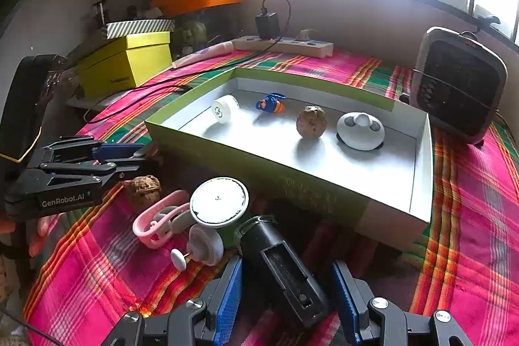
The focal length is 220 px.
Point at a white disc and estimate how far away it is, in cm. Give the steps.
Location: (219, 201)
Opposite edges: (189, 208), (249, 196)
Apparent span = √((249 − 189)² + (208 − 196)²) = 61 px
Real span ≈ 3.5 cm
Depth = focal length × real span / apparent span = 220 × 3.5 / 61 = 12.6 cm
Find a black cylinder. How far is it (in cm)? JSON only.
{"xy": [283, 270], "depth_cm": 10.5}
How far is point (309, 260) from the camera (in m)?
0.13
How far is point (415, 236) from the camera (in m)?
0.11
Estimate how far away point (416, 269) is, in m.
0.12
